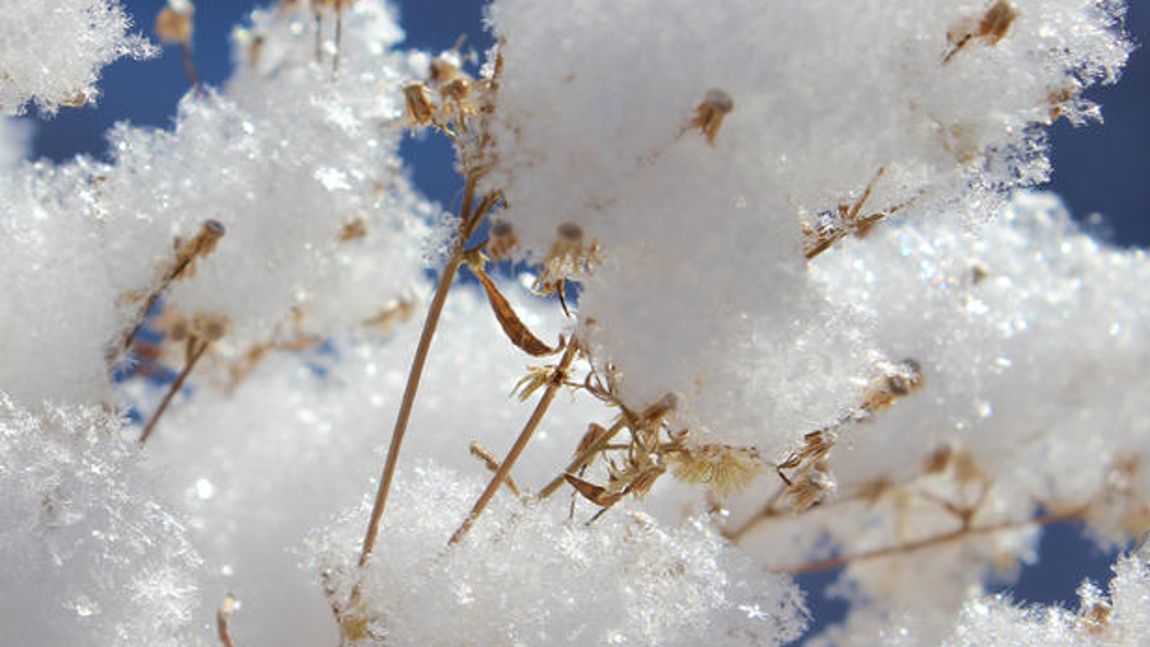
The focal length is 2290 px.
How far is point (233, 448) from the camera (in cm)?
37.3
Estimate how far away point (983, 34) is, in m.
0.264
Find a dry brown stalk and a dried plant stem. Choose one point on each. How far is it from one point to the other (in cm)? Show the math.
Dry brown stalk: at (520, 439), depth ~ 29.0 cm
Dried plant stem: at (422, 358), depth ~ 29.4 cm
Offset across the image ~ 1.6 cm
Depth offset = 29.4 - 29.0 = 0.4 cm
Distance = sqrt(offset across the image**2 + depth offset**2) = sqrt(1.6**2 + 0.4**2) = 1.6 cm
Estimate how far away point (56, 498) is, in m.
0.288
